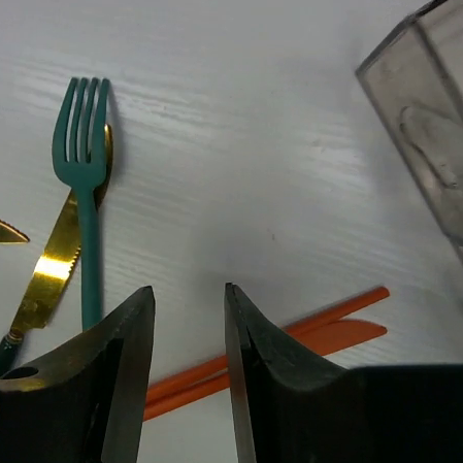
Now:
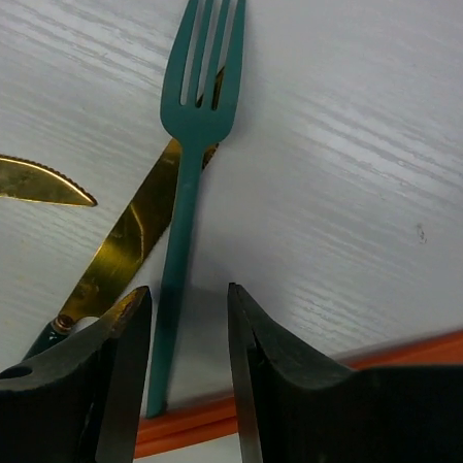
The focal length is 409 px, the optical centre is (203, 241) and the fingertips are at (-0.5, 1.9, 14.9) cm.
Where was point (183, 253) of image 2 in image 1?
[94, 271]
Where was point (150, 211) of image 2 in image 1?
[66, 241]
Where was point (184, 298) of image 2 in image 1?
[101, 305]
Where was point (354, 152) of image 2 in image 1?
[205, 179]
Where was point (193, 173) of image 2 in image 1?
[88, 210]
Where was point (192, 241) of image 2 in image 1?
[100, 261]
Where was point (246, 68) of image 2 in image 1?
[115, 128]
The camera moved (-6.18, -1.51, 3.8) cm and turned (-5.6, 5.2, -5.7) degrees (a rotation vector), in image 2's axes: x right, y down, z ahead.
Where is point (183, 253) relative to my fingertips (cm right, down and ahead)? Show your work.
In image 1: (94, 271)
Lens distortion: small
Without the rotation = (94, 271) rotated by (5.6, -5.2, 5.7) degrees = (53, 218)
Disparity in x = 53 − 183 = -130 px
Pixels from centre = 53 − 203 = -150 px
Depth = (focal length × move right − pixels from centre × move ahead) ÷ disparity = (409 × (-6.18) − (-150) × 3.8) ÷ (-130) = (-2527.62 − (-570)) ÷ (-130) = -1957.62 ÷ (-130) = 15.1 cm
Right of the camera = (x − centre x) × depth ÷ focal length = (183 − 203) × 15.1 ÷ 409 = -0.7 cm
Down from the camera = (y − centre y) × depth ÷ focal length = (253 − 241) × 15.1 ÷ 409 = 0.4 cm
From the fingertips = (right, down, depth) − fingertips = (-0.7, 0.4, 15.1) − (-0.5, 1.9, 14.9) = (-0.2, -1.5, 0.2) cm
Would closing now pinch that exact spot? maybe
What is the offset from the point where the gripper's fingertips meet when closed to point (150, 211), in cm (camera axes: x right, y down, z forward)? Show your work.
In image 1: (66, 241)
Lens distortion: small
Without the rotation = (66, 241) rotated by (5.6, -5.2, 5.7) degrees = (25, 184)
Disparity in x = 25 − 150 = -125 px
Pixels from centre = 25 − 203 = -178 px
Depth = (focal length × move right − pixels from centre × move ahead) ÷ disparity = (409 × (-6.18) − (-178) × 3.8) ÷ (-125) = (-2527.62 − (-676.4)) ÷ (-125) = -1851.22 ÷ (-125) = 14.8 cm
Right of the camera = (x − centre x) × depth ÷ focal length = (150 − 203) × 14.8 ÷ 409 = -1.9 cm
Down from the camera = (y − centre y) × depth ÷ focal length = (211 − 241) × 14.8 ÷ 409 = -1.1 cm
From the fingertips = (right, down, depth) − fingertips = (-1.9, -1.1, 14.8) − (-0.5, 1.9, 14.9) = (-1.4, -3.0, -0.1) cm
Would closing now pinch that exact spot? no
